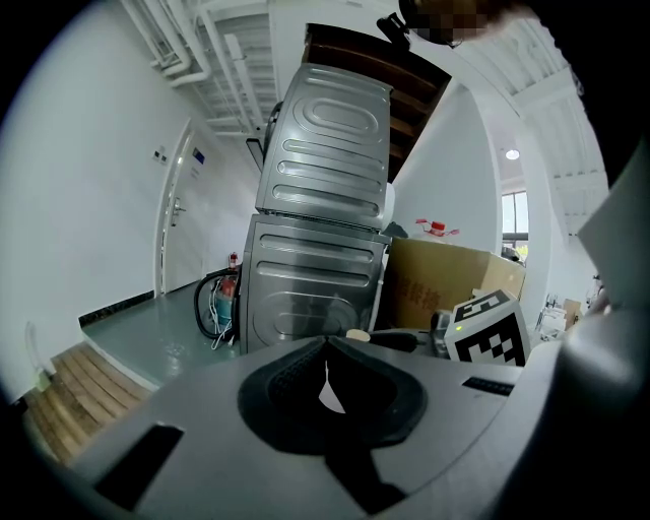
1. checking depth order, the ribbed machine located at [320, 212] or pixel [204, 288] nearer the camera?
the ribbed machine located at [320, 212]
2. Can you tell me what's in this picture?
A wide-angle view of a white-walled room shows two stacked grey metal appliances, a cardboard box, a white door and a block with a black-and-white marker pattern, with a grey gripper in the foreground.
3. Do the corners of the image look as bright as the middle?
No, the corners fall off into black while the middle is well lit.
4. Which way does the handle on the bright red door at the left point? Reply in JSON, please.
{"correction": "The door at the left is white, not red.", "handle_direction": "unclear"}
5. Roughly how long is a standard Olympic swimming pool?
An Olympic swimming pool is 50 metres long.
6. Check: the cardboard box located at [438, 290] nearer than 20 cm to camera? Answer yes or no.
no
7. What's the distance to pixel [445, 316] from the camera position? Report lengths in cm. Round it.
13 cm
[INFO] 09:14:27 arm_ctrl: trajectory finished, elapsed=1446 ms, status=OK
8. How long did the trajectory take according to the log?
It took 1446 ms.
